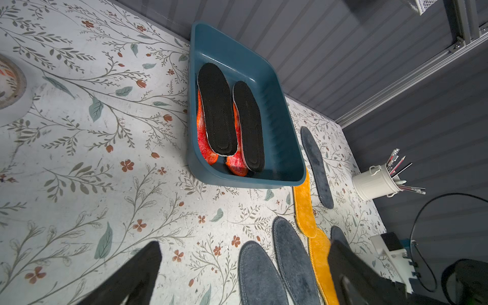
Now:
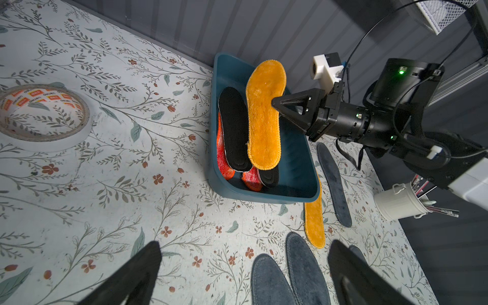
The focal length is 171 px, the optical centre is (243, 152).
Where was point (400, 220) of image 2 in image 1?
[374, 200]
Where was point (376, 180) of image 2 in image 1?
[354, 163]
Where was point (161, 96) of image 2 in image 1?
[127, 68]
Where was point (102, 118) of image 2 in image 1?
[48, 91]
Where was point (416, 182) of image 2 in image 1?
[390, 164]
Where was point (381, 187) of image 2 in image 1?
[358, 170]
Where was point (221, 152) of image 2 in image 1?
[202, 134]
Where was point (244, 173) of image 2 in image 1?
[228, 157]
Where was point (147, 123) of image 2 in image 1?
[110, 99]
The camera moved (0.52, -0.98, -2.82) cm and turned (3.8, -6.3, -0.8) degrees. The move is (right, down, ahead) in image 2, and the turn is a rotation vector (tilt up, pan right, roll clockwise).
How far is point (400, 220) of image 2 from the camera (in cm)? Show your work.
Same point in image 1: (374, 200)
Lens distortion: small
Corrected for the turn = (374, 200) rotated by (-3.8, 6.3, 0.8) degrees = (409, 220)
Shift in x = 409 - 400 = 9 px, too small to triangulate
Estimated depth ≈ 63.3 cm
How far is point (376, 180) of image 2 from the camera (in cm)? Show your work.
Same point in image 1: (354, 163)
Lens distortion: small
Corrected for the turn = (354, 163) rotated by (-3.8, 6.3, 0.8) degrees = (384, 178)
Shift in x = 384 - 376 = 8 px, too small to triangulate
Estimated depth ≈ 68.9 cm
